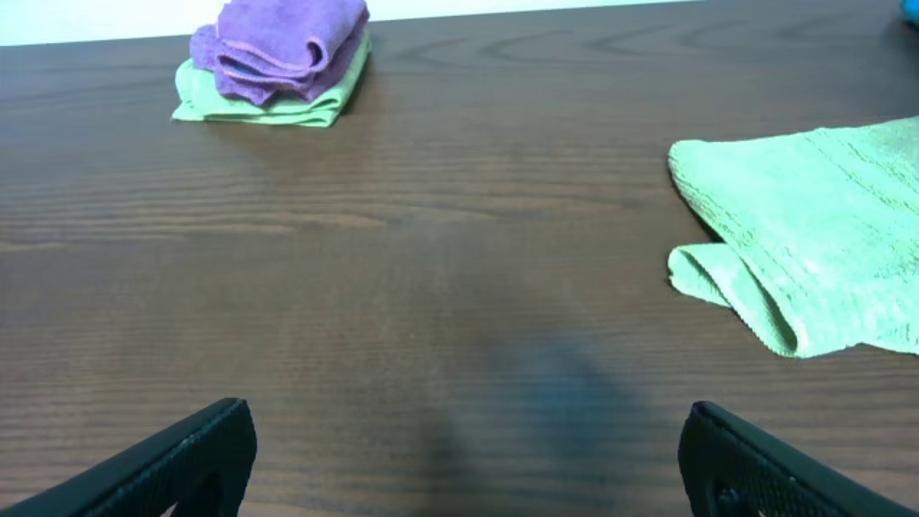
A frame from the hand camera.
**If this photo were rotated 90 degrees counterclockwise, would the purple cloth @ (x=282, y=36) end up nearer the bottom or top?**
bottom

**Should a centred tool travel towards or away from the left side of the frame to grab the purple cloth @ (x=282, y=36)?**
towards

